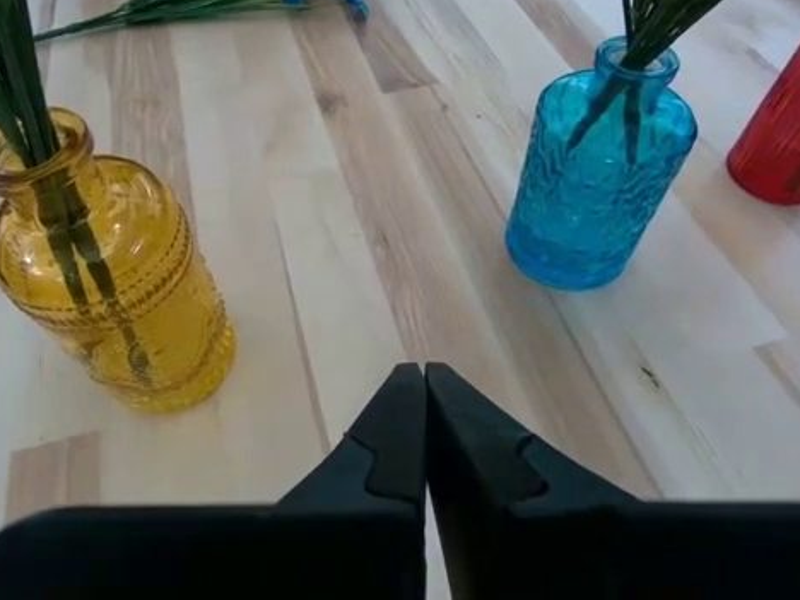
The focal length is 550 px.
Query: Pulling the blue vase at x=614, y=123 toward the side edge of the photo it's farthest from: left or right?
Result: left
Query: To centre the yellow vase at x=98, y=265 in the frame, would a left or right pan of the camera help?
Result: left
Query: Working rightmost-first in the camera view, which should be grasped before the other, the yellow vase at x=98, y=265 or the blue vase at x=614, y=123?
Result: the blue vase
